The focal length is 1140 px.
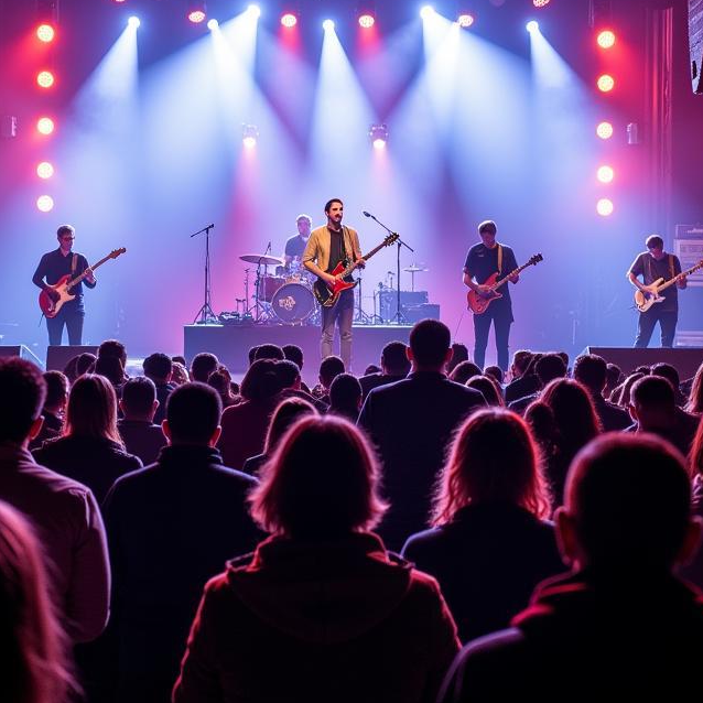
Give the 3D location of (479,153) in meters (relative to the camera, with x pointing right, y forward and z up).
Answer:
(2.26, 20.01, 3.48)

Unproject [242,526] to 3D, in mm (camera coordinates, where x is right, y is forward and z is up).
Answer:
(-313, 3281, -502)

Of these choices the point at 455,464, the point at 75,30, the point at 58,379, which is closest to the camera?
the point at 455,464

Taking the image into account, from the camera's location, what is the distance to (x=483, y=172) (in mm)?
20038

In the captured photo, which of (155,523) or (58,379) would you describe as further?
(58,379)

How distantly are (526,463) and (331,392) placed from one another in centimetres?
296

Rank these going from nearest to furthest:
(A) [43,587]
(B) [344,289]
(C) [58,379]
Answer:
(A) [43,587]
(C) [58,379]
(B) [344,289]

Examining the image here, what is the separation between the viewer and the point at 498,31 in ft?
64.1

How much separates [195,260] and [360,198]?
310 cm

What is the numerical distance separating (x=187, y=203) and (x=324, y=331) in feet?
26.2

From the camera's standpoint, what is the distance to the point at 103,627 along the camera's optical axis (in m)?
3.02

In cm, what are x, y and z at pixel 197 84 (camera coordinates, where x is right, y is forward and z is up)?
(-268, 1965, 466)

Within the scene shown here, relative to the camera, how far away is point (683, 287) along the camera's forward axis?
13302 mm

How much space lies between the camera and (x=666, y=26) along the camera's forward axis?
1788 cm

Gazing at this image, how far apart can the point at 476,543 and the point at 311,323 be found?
41.3 feet

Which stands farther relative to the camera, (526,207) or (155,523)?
(526,207)

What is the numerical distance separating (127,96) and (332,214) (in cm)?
841

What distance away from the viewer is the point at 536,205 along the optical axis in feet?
65.4

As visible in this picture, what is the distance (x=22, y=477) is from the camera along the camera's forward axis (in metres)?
3.00

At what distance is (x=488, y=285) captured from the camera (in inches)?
504

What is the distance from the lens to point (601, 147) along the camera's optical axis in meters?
19.4

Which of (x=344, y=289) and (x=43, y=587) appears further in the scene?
(x=344, y=289)

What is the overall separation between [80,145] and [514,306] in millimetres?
8079
